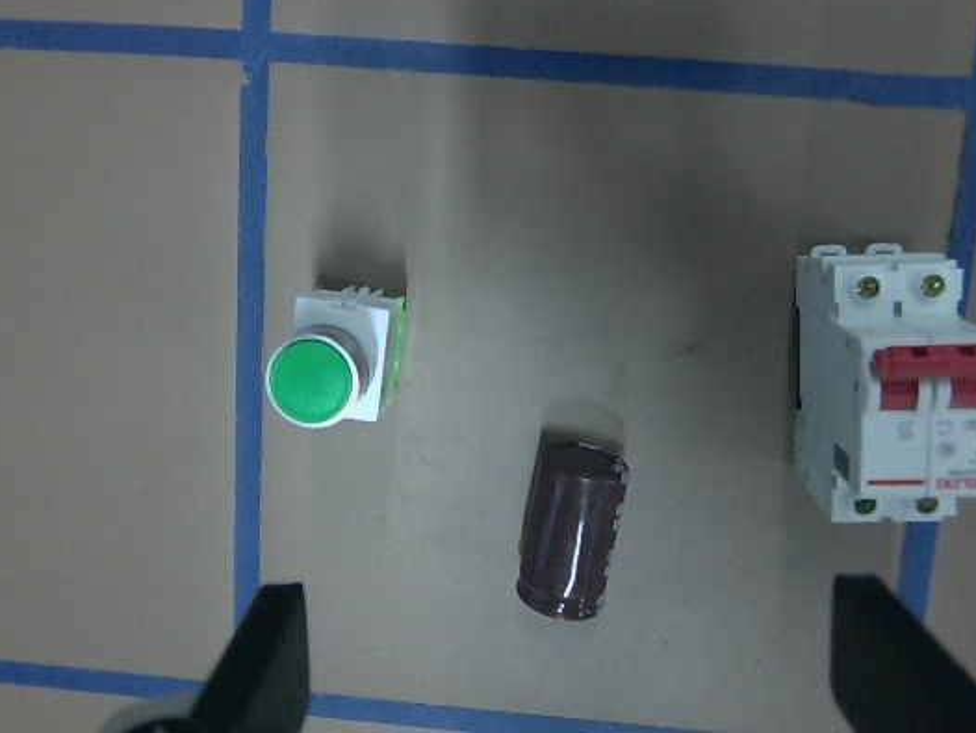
- If a text caption were centered exactly between the capacitor at (577, 481) and the white circuit breaker at (900, 379), on which side of the caption would the capacitor at (577, 481) be: left or right?
= left
- From the camera's view, can you rule out the capacitor at (577, 481) being to the right of the white circuit breaker at (900, 379)?
= yes
